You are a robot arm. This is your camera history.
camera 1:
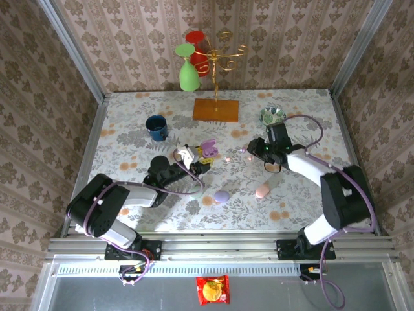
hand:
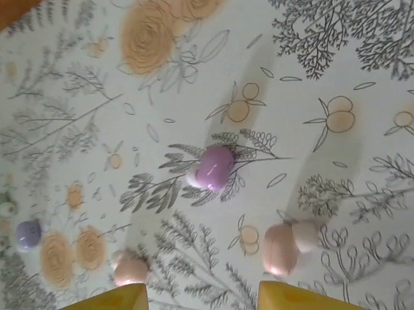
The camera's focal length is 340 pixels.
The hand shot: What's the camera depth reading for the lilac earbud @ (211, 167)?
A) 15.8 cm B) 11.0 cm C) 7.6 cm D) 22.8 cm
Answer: A)
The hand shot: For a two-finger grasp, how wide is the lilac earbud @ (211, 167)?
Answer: 1.6 cm
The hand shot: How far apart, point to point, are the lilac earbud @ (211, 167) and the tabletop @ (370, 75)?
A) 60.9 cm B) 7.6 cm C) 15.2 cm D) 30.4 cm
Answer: B)
